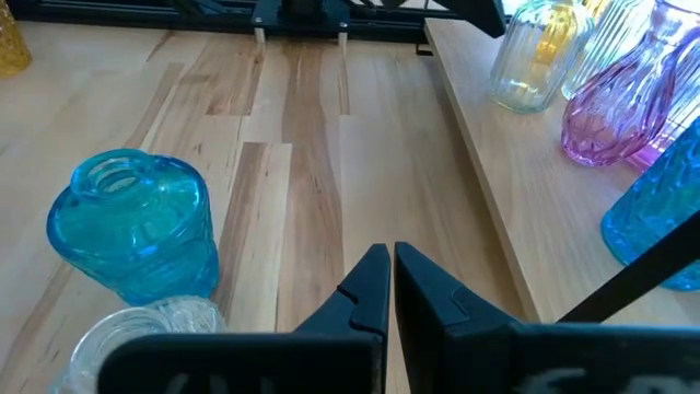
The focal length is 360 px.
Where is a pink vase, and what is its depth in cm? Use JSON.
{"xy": [616, 113], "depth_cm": 24.2}
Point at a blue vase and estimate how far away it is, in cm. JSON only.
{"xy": [129, 215], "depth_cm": 16.2}
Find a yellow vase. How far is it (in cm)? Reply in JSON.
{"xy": [15, 56], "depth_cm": 36.7}
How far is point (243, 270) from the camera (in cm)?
24.1
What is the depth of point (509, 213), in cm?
23.7
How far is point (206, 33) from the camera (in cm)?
46.3
